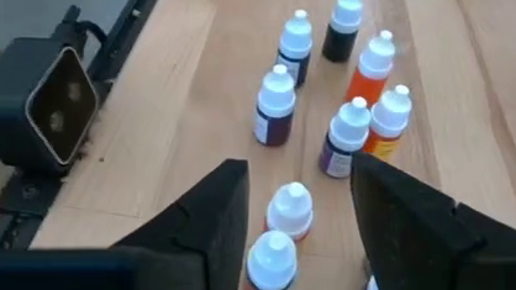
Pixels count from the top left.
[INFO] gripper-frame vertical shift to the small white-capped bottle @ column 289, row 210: 0.03 meters down
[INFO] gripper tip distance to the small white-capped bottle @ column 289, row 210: 0.04 meters
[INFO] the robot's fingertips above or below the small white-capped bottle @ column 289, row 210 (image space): above
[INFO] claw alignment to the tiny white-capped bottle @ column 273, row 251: 0.01 meters left; 0.04 meters down
